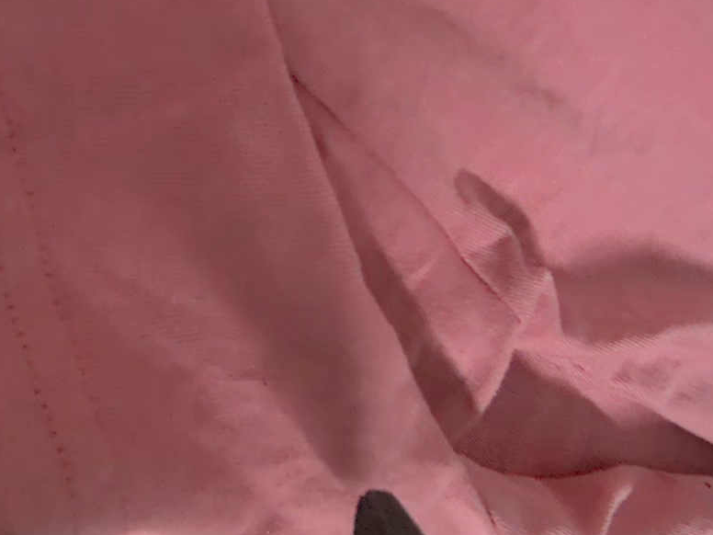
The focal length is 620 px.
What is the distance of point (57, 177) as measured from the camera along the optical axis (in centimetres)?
7.9

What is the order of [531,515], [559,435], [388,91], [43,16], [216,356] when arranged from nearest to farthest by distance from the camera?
[43,16] → [216,356] → [388,91] → [531,515] → [559,435]

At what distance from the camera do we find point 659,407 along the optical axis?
21.1 cm

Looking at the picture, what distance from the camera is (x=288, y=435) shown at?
0.106 metres

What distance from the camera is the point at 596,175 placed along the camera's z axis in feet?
0.525

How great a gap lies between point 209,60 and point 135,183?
0.020 meters

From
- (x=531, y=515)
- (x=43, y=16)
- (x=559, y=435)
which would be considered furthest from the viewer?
(x=559, y=435)

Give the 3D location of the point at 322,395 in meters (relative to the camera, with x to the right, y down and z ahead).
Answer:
(-0.007, 0.019, 0.106)

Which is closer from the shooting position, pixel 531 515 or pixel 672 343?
pixel 531 515

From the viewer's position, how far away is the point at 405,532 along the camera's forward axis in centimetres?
9.4

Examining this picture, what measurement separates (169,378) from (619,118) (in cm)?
11.9

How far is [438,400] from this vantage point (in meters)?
0.144

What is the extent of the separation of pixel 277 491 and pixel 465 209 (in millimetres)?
65

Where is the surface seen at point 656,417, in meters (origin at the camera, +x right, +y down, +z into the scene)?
(0.085, 0.040, 0.217)

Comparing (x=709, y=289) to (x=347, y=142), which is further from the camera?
(x=709, y=289)

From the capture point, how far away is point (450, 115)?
0.419ft

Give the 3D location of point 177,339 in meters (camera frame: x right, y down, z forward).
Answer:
(-0.028, 0.010, 0.093)

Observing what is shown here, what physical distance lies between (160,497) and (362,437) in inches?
1.38

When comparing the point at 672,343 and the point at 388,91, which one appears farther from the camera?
the point at 672,343

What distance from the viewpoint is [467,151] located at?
134mm

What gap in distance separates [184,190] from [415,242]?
5.6cm

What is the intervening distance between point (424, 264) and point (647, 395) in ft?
0.331

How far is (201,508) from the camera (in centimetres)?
9.9
